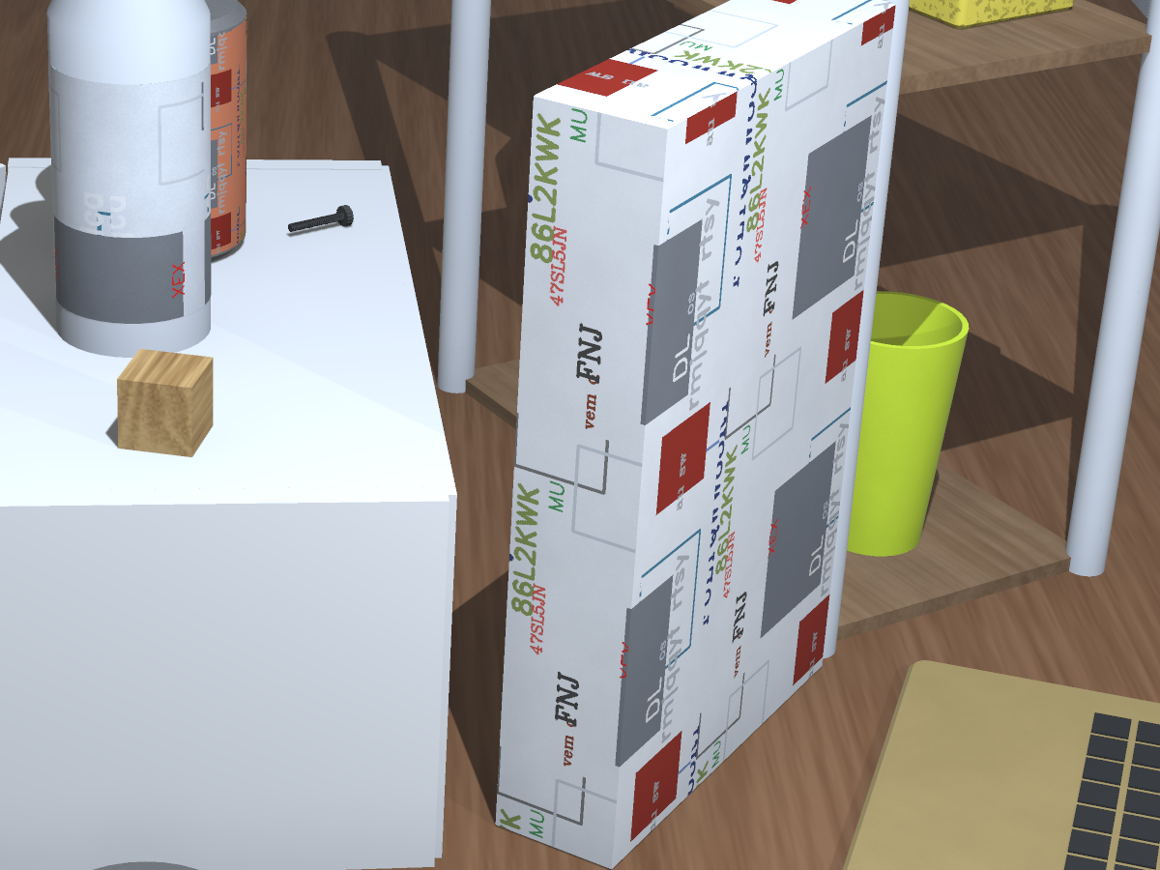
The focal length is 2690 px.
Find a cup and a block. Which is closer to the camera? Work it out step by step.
Cup: at (903, 419), depth ≈ 126.2 cm
Block: at (165, 402), depth ≈ 100.4 cm
Comparison: 100.4 < 126.2
Closer: block
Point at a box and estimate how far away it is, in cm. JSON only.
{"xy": [682, 405], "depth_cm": 100.5}
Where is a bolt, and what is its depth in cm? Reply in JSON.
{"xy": [340, 217], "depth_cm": 122.8}
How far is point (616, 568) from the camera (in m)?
1.01
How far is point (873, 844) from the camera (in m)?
1.07
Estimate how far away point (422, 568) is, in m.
1.00
